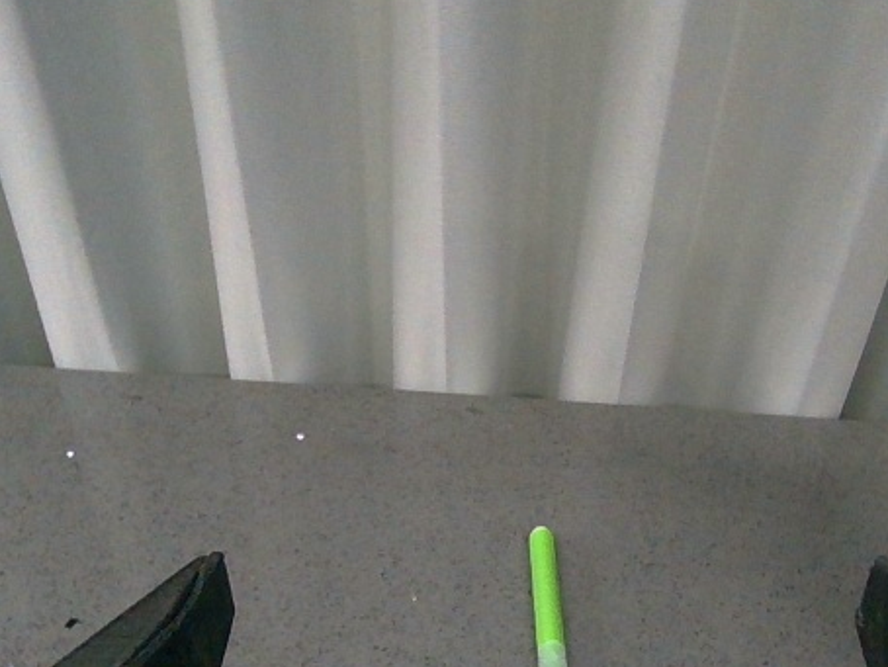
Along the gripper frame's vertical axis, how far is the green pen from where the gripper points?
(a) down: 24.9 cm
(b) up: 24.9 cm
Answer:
(a)
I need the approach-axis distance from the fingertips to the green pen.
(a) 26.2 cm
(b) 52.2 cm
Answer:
(a)
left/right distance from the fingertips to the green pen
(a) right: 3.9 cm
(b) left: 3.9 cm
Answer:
(a)
